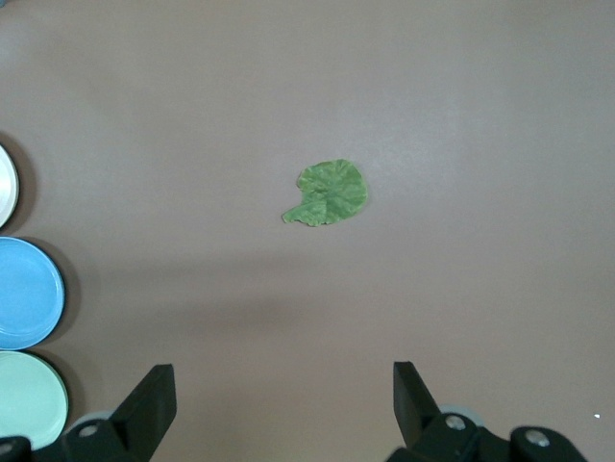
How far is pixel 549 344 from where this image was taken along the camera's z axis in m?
0.641

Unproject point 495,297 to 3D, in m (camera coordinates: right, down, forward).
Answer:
(0.320, 0.112, 0.637)

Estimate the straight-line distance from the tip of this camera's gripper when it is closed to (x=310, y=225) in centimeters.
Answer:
47.7

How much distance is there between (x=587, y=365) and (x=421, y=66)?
1.927ft

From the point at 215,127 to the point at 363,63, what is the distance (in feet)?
0.880

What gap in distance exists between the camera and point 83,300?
25.92 inches

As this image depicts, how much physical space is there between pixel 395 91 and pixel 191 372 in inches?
23.61

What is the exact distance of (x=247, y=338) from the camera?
0.655 meters

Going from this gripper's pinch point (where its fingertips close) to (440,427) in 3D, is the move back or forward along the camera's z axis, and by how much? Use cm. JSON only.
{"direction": "back", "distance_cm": 6.1}

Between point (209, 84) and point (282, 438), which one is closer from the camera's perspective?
point (209, 84)

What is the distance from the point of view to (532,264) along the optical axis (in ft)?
2.066

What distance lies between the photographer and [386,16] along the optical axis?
1.977 feet

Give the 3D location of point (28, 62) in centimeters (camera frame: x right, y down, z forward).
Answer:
(-47.8, -28.9, 62.7)

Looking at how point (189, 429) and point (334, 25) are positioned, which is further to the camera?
point (189, 429)

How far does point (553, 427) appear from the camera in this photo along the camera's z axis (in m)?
0.655

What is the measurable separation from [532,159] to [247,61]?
1.648 ft

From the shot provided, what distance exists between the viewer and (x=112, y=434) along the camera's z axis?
10.3 centimetres

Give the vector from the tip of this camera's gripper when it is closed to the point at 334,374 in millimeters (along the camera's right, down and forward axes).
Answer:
(55, 192, 493)

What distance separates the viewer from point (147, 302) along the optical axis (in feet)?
2.149

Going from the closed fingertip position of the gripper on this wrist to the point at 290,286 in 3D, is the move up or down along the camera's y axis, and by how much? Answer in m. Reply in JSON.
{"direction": "down", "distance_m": 0.033}

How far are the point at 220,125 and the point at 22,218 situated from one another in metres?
0.390

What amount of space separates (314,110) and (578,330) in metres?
0.589

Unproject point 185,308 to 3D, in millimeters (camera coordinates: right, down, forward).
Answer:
(-218, 134, 654)

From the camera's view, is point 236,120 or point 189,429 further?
point 189,429

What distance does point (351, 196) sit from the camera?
627 millimetres
